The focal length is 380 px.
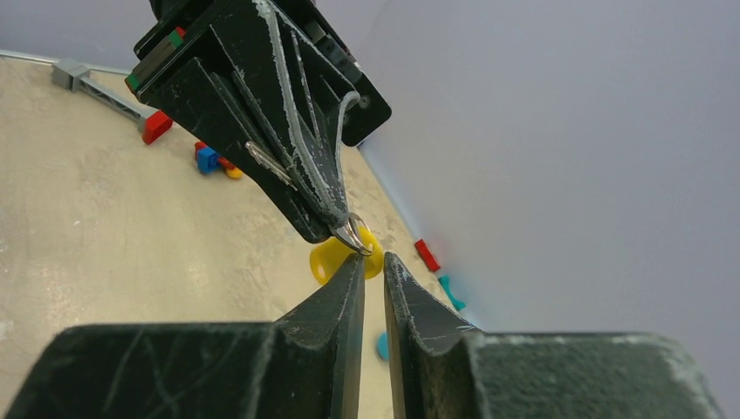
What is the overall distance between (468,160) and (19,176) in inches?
26.58

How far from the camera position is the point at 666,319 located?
0.54 meters

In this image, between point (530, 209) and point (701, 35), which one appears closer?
point (701, 35)

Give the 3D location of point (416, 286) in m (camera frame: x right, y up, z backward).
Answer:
(0.011, -0.020, -0.105)

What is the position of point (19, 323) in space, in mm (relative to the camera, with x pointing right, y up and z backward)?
(-350, -106, -367)

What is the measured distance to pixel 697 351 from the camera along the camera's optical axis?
1.715 ft

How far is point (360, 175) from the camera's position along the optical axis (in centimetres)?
84.7

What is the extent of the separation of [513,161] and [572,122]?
0.11 metres

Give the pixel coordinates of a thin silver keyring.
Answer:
(352,234)

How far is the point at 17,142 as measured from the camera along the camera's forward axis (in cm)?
46.7

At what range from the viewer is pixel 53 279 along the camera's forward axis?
403mm

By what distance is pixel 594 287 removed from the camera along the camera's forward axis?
0.61m

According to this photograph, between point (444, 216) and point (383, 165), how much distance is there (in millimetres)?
201

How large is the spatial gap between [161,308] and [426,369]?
1.601ft

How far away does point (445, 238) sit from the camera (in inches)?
31.23

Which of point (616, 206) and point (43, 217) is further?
point (616, 206)

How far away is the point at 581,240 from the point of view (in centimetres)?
61.3

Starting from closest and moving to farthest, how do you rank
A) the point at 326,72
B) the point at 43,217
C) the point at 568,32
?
1. the point at 326,72
2. the point at 43,217
3. the point at 568,32
